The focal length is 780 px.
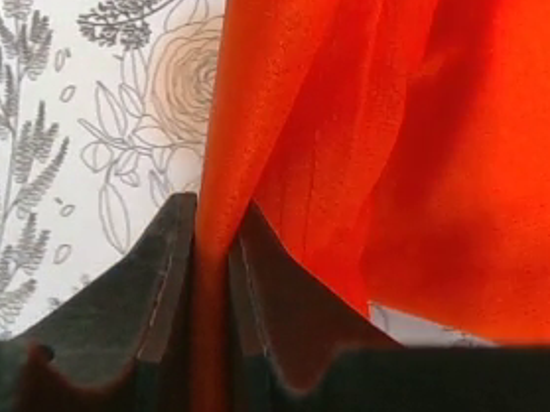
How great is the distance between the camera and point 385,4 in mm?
181

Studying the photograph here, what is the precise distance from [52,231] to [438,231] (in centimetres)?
11.3

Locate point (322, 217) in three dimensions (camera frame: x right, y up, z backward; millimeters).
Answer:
(11, -2, -180)

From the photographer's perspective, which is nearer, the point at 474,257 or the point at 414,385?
the point at 414,385

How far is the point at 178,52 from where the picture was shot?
8.42 inches

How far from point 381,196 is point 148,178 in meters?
0.069

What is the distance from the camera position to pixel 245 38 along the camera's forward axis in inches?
5.14

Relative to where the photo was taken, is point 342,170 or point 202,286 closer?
point 202,286

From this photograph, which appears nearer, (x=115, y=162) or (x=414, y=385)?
(x=414, y=385)

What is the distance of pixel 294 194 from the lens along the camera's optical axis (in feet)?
0.580

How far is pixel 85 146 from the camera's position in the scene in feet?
0.735

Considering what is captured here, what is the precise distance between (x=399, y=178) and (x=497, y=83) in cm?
3.2

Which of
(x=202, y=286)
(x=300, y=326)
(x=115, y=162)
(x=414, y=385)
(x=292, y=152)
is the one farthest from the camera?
(x=115, y=162)

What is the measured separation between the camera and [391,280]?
0.632 feet

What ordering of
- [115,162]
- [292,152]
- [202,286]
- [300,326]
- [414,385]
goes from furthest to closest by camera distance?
[115,162] → [292,152] → [202,286] → [300,326] → [414,385]

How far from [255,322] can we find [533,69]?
0.124 meters

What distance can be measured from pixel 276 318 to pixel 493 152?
0.365 feet

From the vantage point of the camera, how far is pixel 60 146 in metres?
0.226

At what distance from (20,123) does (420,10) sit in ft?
0.401

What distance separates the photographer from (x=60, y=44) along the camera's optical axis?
22.2 centimetres

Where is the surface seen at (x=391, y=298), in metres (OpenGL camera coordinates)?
(0.028, -0.022, -0.194)

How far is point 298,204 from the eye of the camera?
17.8 centimetres

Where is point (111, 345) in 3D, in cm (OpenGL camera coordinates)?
(-1.7, -1.4, -8.1)
